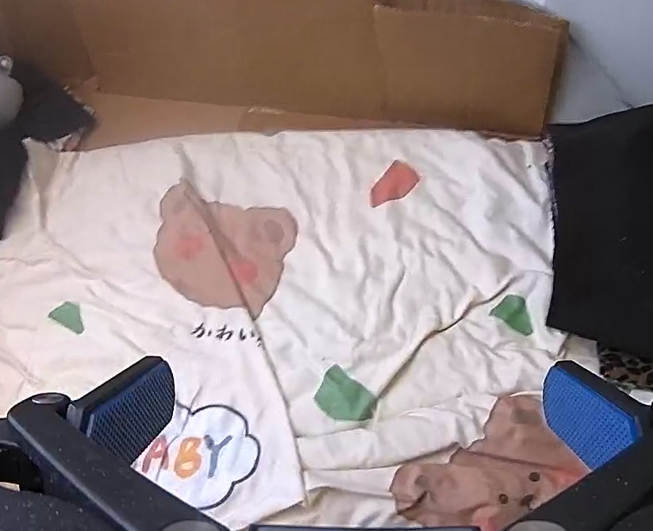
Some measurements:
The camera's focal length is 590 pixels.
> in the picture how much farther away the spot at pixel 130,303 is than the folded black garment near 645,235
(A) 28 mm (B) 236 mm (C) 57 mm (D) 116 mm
D
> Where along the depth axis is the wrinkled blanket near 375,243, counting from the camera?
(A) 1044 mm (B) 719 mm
B
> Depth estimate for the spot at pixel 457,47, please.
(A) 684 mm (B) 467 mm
A
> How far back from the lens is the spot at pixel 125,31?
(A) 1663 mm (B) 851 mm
B
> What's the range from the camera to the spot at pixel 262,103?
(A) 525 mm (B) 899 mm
B
